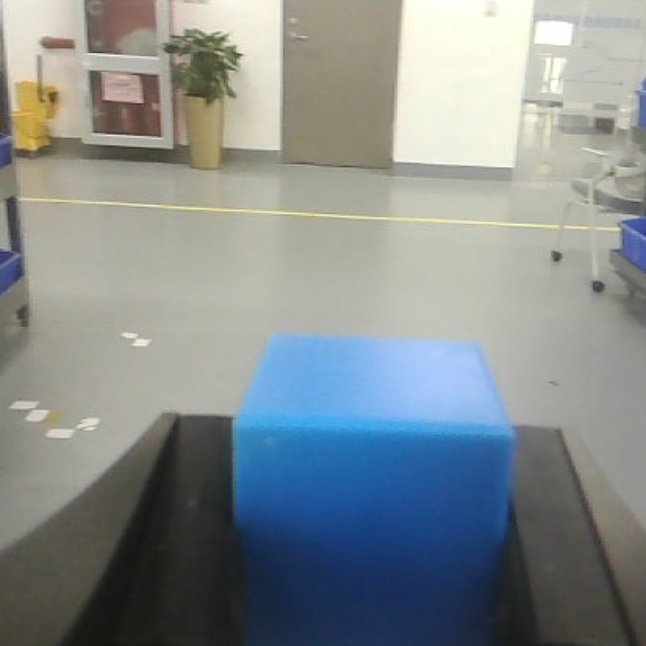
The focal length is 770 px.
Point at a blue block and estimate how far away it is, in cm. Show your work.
Location: (373, 452)
Opposite edges: (235, 495), (507, 505)
Apparent size = sqrt((507 - 235)^2 + (505 - 495)^2) = 272 px
Real size: about 3.3 cm
Distance from the camera = focal length * real size / apparent size = 770 * 3.3 / 272 = 9.3 cm
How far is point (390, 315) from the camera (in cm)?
291.6
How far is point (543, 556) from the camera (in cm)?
8.7
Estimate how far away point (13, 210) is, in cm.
257.4
